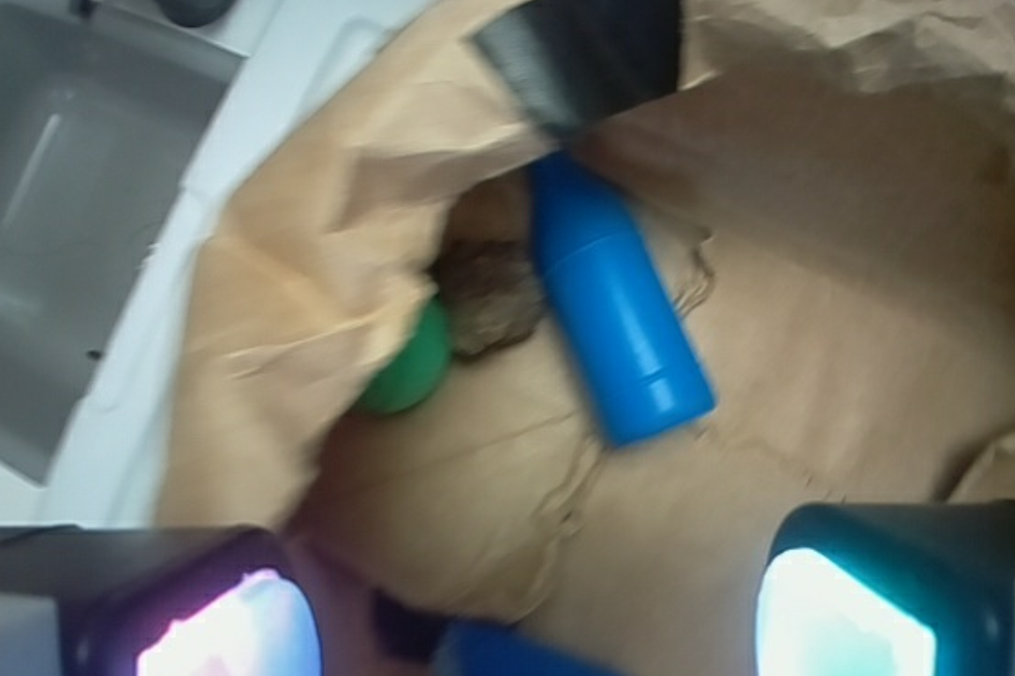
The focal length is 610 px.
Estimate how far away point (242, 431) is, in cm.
8.8
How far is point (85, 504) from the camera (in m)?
0.205
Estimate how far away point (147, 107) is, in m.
0.267
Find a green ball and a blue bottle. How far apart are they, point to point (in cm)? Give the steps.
Green ball: at (405, 372), depth ≈ 17.1 cm
Blue bottle: at (616, 306), depth ≈ 16.8 cm
Difference across the image ≈ 6.2 cm
Depth difference = 17.1 − 16.8 = 0.3 cm
Total distance = √(difference across the image² + depth difference²) = √(6.2² + 0.3²) = 6.2 cm
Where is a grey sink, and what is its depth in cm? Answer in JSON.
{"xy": [48, 198], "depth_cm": 27.8}
